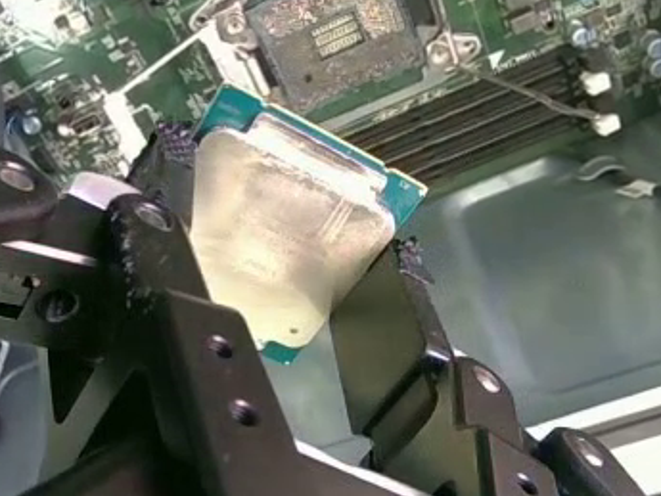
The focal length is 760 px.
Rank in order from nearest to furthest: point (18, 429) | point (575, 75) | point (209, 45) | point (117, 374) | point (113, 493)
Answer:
point (113, 493) < point (117, 374) < point (209, 45) < point (575, 75) < point (18, 429)

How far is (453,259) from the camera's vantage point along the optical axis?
326 mm

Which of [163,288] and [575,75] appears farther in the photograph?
[575,75]

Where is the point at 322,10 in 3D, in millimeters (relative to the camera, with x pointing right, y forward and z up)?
(-4, 304, 93)

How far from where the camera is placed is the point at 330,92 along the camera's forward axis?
0.324 m

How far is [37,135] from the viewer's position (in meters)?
0.323

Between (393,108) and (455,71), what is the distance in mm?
29

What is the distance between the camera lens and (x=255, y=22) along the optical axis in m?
0.303

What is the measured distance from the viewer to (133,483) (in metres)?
0.070

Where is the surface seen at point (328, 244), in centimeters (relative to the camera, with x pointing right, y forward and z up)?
(-0.1, 15.0, 0.1)

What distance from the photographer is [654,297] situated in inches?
10.77

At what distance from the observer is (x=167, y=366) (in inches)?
3.15

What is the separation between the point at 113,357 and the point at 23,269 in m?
0.018

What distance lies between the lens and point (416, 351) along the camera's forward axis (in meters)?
0.130

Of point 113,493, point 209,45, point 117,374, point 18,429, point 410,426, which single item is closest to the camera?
point 113,493

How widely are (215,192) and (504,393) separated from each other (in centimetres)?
6.1

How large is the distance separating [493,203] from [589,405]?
0.131m

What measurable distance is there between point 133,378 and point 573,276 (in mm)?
238

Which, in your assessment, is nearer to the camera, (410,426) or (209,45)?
(410,426)

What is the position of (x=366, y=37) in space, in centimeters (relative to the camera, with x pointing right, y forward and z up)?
(1.4, 31.2, 8.4)

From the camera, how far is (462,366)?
0.124m

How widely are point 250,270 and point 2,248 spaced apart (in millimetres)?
63
